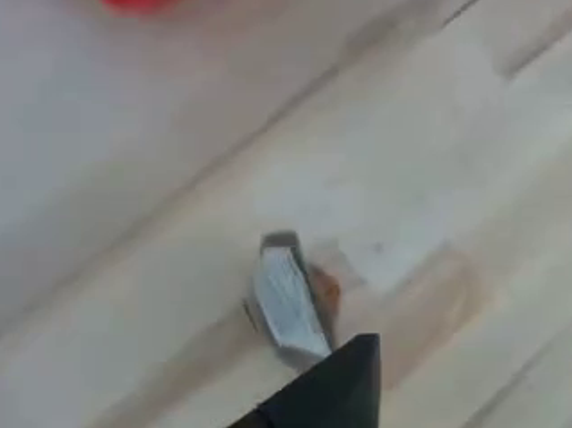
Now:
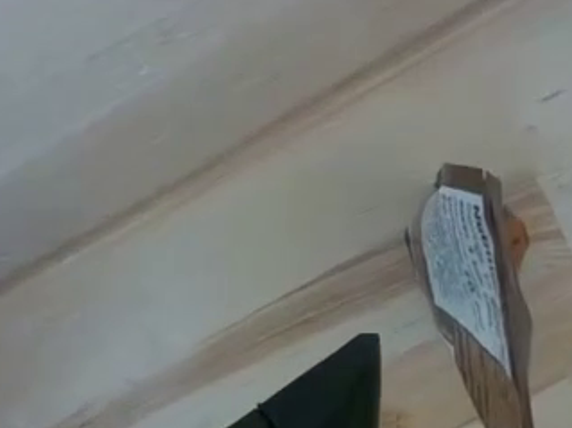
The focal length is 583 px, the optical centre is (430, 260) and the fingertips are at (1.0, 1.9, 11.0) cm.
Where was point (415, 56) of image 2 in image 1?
[227, 168]
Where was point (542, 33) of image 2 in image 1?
[317, 139]
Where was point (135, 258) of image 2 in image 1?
[11, 370]
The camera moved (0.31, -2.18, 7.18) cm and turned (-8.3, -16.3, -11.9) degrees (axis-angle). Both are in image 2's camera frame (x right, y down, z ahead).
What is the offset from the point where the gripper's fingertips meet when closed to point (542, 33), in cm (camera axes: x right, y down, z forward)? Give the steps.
In image 1: (317, 139)
Lens distortion: small
With the camera's turn undone = (317, 139) rotated by (8.3, 16.3, 11.9) degrees = (520, 45)
Disparity in x = 520 - 542 = -22 px
Pixels from centre = 520 - 430 = 90 px
Depth = (focal length × move right - pixels from centre × move ahead) / disparity = (583 × 0.31 - 90 × 7.18) / (-22) = (180.73 - 646.2) / (-22) = -465.47 / (-22) = 21.2 cm
Right of the camera = (x - centre x) × depth / focal length = (542 - 430) × 21.2 / 583 = 4.1 cm
Down from the camera = (y - centre y) × depth / focal length = (33 - 260) × 21.2 / 583 = -8.3 cm
Offset = (right, down, depth) - fingertips = (4.1, -8.3, 21.2) - (1.0, 1.9, 11.0) = (3.1, -10.2, 10.2) cm
If I closed now, would that point be between the fingertips? no
